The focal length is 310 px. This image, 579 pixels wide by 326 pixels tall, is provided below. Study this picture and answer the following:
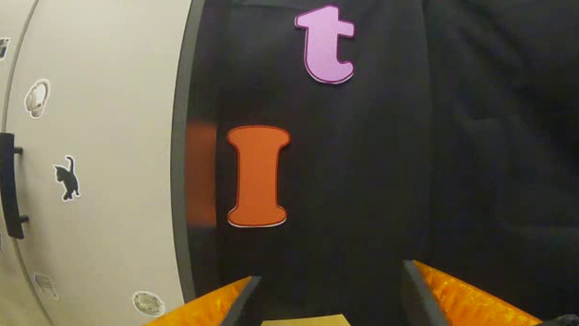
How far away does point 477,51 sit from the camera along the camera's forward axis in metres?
0.738

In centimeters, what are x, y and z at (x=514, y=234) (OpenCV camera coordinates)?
(59.6, 23.3, 62.6)

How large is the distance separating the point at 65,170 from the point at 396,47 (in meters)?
0.965

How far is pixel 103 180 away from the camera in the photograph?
308mm

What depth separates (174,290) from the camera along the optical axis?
0.331 meters

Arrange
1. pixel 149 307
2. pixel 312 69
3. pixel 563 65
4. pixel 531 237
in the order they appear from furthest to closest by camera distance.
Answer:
pixel 312 69, pixel 531 237, pixel 563 65, pixel 149 307

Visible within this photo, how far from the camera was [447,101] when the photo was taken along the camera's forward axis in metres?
0.860

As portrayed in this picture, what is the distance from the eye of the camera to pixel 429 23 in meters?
0.912

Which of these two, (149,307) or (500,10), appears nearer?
(149,307)

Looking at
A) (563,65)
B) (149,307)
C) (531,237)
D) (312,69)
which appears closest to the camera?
(149,307)

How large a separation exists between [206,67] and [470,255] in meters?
0.886

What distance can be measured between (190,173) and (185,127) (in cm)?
7.1

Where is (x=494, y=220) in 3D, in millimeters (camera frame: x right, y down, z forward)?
(569, 194, 692)

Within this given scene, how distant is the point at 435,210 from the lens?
35.21 inches

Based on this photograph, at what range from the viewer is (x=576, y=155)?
472 millimetres

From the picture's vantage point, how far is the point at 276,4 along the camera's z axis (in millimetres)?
816

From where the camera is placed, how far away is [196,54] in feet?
1.096

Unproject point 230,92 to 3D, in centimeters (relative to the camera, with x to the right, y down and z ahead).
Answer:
(-16.4, -21.3, 79.1)

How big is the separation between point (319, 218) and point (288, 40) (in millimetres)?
595

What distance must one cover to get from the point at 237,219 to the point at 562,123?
0.893m

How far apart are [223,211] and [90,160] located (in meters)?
0.516

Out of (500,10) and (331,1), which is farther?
(331,1)

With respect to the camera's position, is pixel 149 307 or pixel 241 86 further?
pixel 241 86
